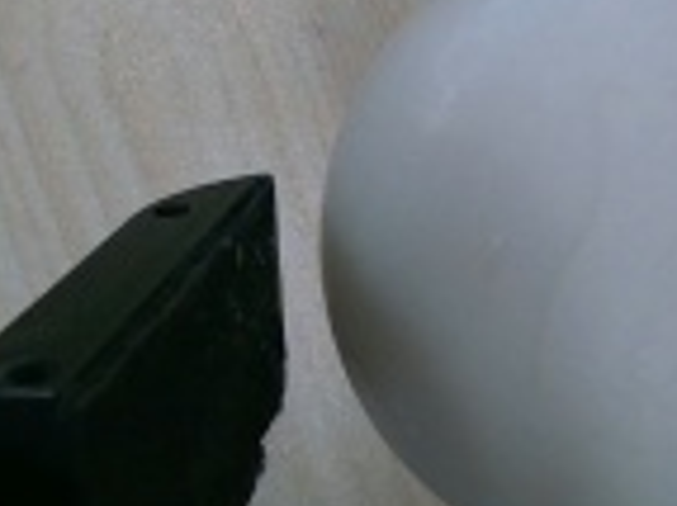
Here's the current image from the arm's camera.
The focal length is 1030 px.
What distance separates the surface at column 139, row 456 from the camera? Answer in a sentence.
In camera coordinates, the surface at column 139, row 456 has a depth of 7.4cm.
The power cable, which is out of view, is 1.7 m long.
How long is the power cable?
The power cable is 1.7 m long.
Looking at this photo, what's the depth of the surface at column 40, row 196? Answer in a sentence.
The camera sees the surface at column 40, row 196 at a depth of 14.4cm.
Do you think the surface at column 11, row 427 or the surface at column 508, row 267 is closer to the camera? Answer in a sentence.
Between the surface at column 11, row 427 and the surface at column 508, row 267, the one closer to the camera is the surface at column 11, row 427.
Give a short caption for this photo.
Dark gripper finger beside a smooth white object
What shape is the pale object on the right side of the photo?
It looks rounded, like part of a ball or an egg.
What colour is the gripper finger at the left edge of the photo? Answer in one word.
Black
